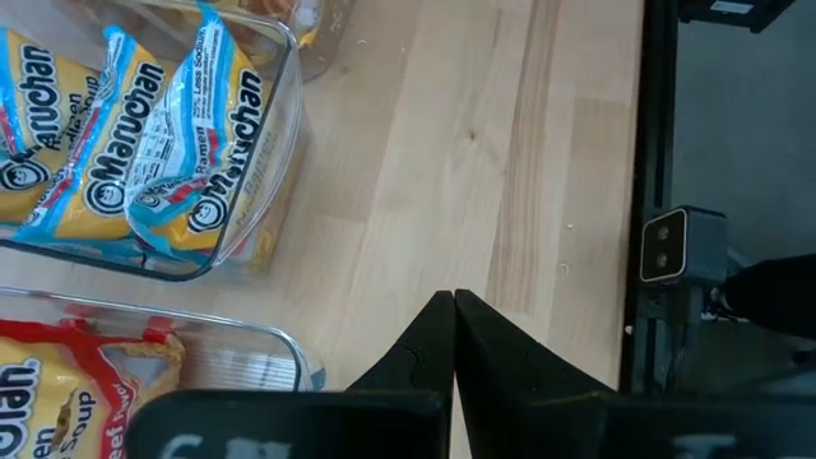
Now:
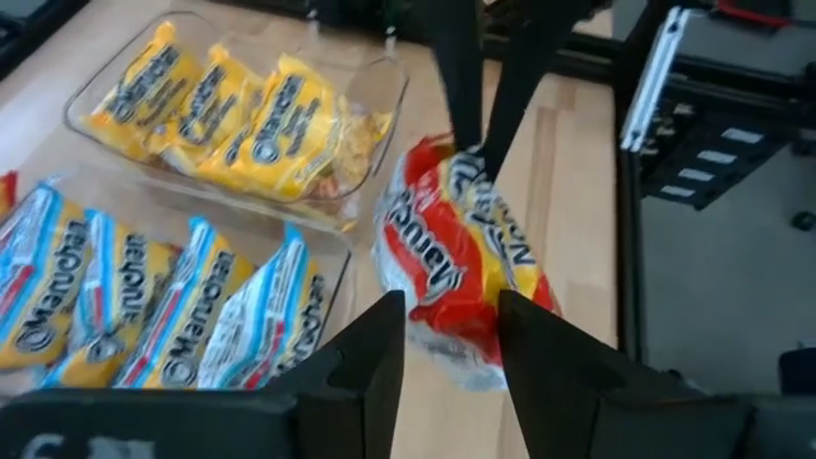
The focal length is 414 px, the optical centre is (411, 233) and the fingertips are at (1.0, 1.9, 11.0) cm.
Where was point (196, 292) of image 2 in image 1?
[118, 108]
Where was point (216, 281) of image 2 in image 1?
[140, 96]
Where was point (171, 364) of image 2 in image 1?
[96, 184]
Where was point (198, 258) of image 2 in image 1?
[117, 71]
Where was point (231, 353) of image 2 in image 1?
[160, 169]
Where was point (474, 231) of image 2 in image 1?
out of view
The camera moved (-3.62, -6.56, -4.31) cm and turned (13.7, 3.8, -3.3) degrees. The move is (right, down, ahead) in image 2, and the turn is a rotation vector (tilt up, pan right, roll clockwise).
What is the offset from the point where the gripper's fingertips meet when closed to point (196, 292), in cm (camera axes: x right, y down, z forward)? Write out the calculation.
Same point in image 1: (118, 108)
Lens distortion: small
Corrected for the turn = (118, 108) rotated by (-13.7, -3.8, 3.3) degrees = (95, 190)
Disparity in y = 190 - 292 = -102 px
Pixels from centre = 190 - 233 = -43 px
Depth = (focal length * move down - pixels from centre * move ahead) / disparity = (414 * (-6.56) - (-43) * (-4.31)) / (-102) = (-2715.84 - 185.33) / (-102) = -2901.17 / (-102) = 28.4 cm
Right of the camera ~ -14.9 cm
Down from the camera ~ 4.1 cm
Offset = (right, down, depth) - fingertips = (-14.9, 4.1, 28.4) - (1.0, 1.9, 11.0) = (-15.9, 2.2, 17.4) cm
Is that point where the fingertips would close? no
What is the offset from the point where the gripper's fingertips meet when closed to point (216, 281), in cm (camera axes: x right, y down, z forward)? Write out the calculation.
Same point in image 1: (140, 96)
Lens distortion: small
Corrected for the turn = (140, 96) rotated by (-13.7, -3.8, 3.3) degrees = (121, 180)
Disparity in y = 180 - 281 = -101 px
Pixels from centre = 180 - 233 = -53 px
Depth = (focal length * move down - pixels from centre * move ahead) / disparity = (414 * (-6.56) - (-53) * (-4.31)) / (-101) = (-2715.84 - 228.43) / (-101) = -2944.27 / (-101) = 29.2 cm
Right of the camera = (x - centre x) * depth / focal length = (216 - 411) * 29.2 / 414 = -13.8 cm
Down from the camera = (y - centre y) * depth / focal length = (281 - 233) * 29.2 / 414 = 3.4 cm
Offset = (right, down, depth) - fingertips = (-13.8, 3.4, 29.2) - (1.0, 1.9, 11.0) = (-14.8, 1.5, 18.2) cm
Is that point where the fingertips would close? no
